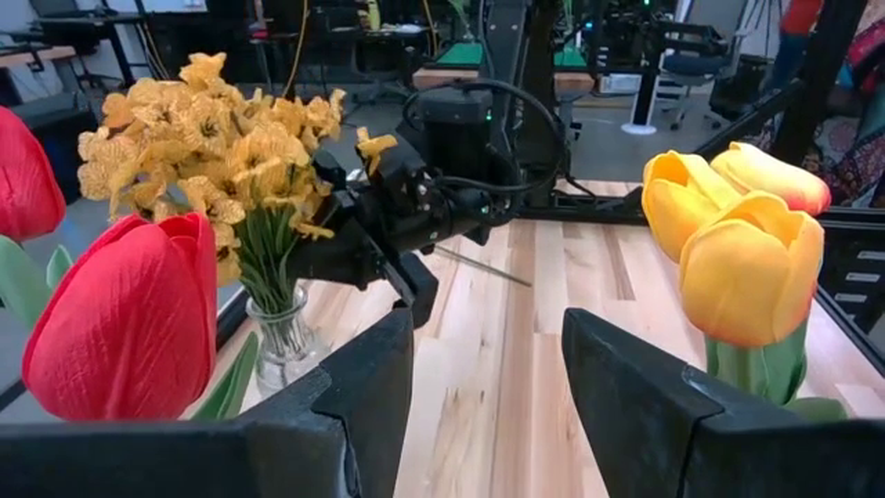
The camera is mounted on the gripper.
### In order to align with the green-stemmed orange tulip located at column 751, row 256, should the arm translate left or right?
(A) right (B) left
A

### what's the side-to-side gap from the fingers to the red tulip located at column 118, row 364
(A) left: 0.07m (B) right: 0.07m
A

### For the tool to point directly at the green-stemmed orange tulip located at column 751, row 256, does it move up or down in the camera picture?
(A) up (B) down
A

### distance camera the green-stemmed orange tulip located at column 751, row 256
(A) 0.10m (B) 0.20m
A

